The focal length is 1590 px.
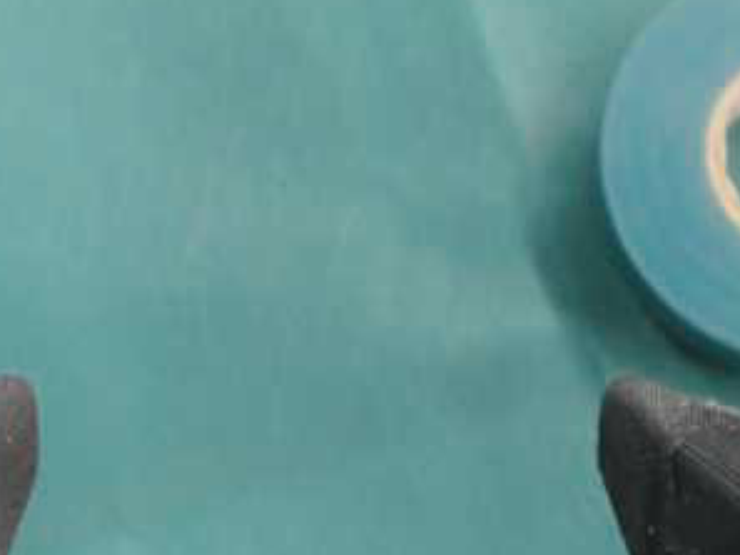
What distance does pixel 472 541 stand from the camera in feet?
0.905

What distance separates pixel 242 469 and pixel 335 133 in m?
0.064

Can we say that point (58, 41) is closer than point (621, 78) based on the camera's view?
No

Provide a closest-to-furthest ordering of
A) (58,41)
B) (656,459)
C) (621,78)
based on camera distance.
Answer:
(656,459), (621,78), (58,41)

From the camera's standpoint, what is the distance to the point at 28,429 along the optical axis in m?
0.166

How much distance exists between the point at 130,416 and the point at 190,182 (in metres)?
0.045

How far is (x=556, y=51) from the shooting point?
294 millimetres

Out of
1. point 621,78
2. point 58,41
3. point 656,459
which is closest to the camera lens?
point 656,459

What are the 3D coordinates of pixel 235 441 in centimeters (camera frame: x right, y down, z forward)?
(-2.4, 2.9, 28.1)

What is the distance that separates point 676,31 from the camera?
275mm

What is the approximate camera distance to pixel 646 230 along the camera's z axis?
26.7 centimetres

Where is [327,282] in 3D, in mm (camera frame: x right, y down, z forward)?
(-8, 1, 287)

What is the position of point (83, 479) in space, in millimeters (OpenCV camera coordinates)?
(-51, 36, 281)

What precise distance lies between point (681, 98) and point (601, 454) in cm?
12.1

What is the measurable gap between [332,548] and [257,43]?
0.095 m

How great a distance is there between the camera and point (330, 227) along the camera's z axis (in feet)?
0.950

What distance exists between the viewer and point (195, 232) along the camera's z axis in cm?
29.0

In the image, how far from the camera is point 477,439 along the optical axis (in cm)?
28.0

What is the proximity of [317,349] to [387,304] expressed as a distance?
15mm

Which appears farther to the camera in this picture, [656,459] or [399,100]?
[399,100]

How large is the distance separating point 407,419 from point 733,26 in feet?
0.286

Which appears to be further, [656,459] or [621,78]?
[621,78]

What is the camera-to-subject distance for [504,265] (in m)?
0.286
